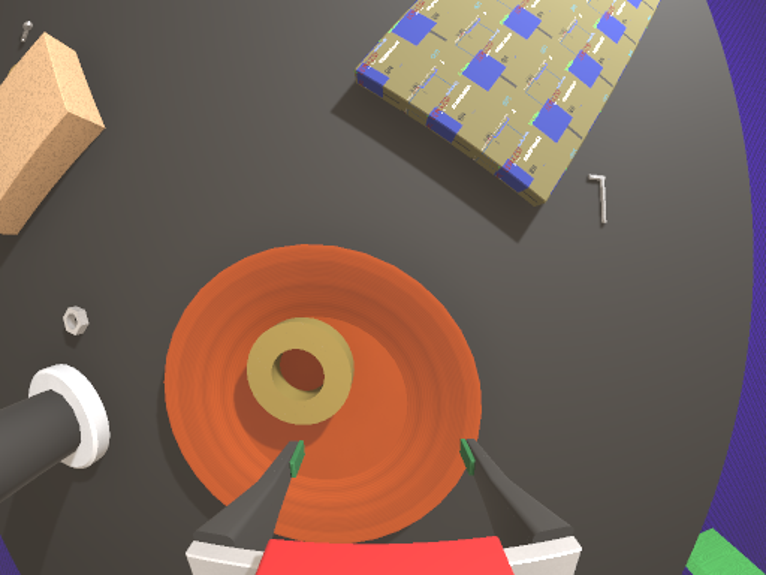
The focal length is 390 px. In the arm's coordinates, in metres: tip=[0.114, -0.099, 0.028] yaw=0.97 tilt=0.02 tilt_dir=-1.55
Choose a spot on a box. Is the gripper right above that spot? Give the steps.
Box: pixel (507, 77)
Where the gripper would land: (383, 381)
Gap right in the image ≈ 0.078 m
Gap up in the image ≈ 0.190 m
Image right, in the arm's axes = (cos(yaw), sin(yaw)) = (cos(0.97), sin(0.97)) = (0.565, 0.825)
Image up, in the arm's axes = (-sin(yaw), cos(yaw)) = (-0.825, 0.565)
Move = gap right × image right + gap up × image up = 0.078 × (0.565, 0.825) + 0.190 × (-0.825, 0.565) = (-0.113, 0.172) m
Target = tip + move = (0.114, -0.099) + (-0.113, 0.172) = (0.001, 0.073) m
Distance to move = √((-0.113)² + 0.172²) = 0.206 m
Lined up (within 0.02 m)? 0.206 ≥ 0.02, so no
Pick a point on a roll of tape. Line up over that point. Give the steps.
Roll of tape: pixel (292, 397)
Where the gripper would land: (383, 381)
Gap right in the image ≈ -0.055 m
Gap up in the image ≈ -0.006 m
Image right, in the arm's axes = (cos(yaw), sin(yaw)) = (cos(0.97), sin(0.97)) = (0.565, 0.825)
Image up, in the arm's axes = (-sin(yaw), cos(yaw)) = (-0.825, 0.565)
Move = gap right × image right + gap up × image up = -0.055 × (0.565, 0.825) + (-0.006) × (-0.825, 0.565) = (-0.026, -0.049) m
Target = tip + move = (0.114, -0.099) + (-0.026, -0.049) = (0.088, -0.148) m
Distance to move = √((-0.026)² + (-0.049)²) = 0.055 m
Lined up before the move (within 0.02 m)? 0.055 ≥ 0.02, so no
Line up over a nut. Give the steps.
Nut: pixel (72, 322)
Where the gripper would land: (383, 381)
Gap right in the image ≈ -0.246 m
Gap up in the image ≈ 0.032 m
Image right, in the arm's axes = (cos(yaw), sin(yaw)) = (cos(0.97), sin(0.97)) = (0.565, 0.825)
Image up, in the arm's axes = (-sin(yaw), cos(yaw)) = (-0.825, 0.565)
Move = gap right × image right + gap up × image up = -0.246 × (0.565, 0.825) + 0.032 × (-0.825, 0.565) = (-0.165, -0.185) m
Target = tip + move = (0.114, -0.099) + (-0.165, -0.185) = (-0.051, -0.284) m
Distance to move = √((-0.165)² + (-0.185)²) = 0.248 m
Lined up before the move (within 0.02 m)? 0.248 ≥ 0.02, so no
